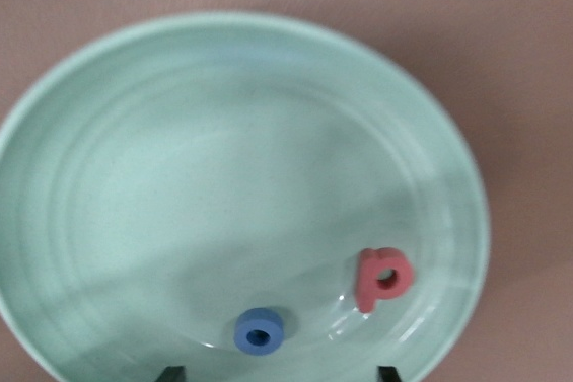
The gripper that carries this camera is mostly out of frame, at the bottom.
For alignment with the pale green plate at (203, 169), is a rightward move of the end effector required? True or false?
False

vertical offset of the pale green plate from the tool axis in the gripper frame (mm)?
up by 88

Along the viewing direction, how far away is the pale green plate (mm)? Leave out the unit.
159

